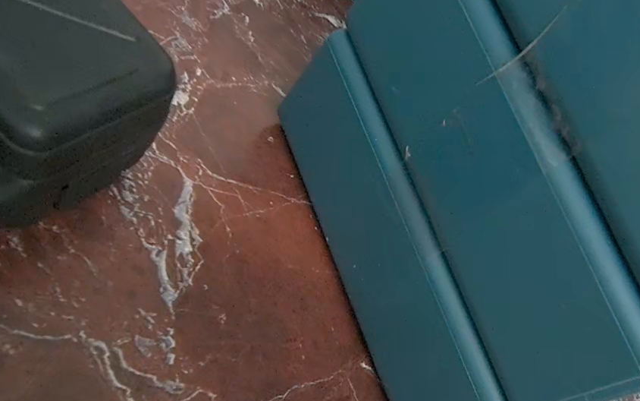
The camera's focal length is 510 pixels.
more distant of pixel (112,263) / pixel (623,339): Pixel (112,263).
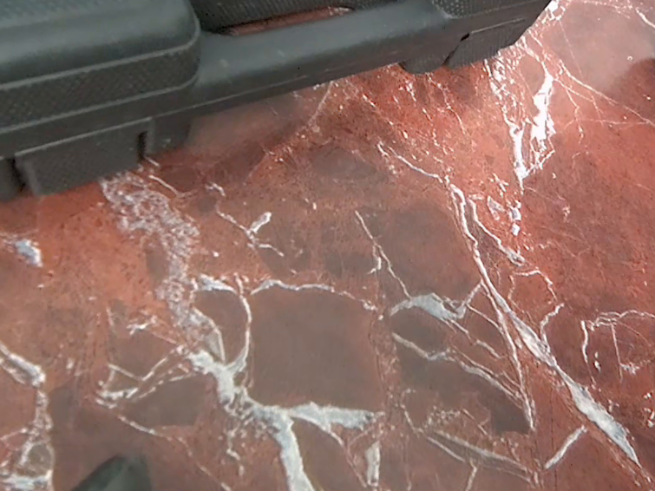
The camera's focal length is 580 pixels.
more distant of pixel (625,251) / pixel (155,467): Pixel (625,251).
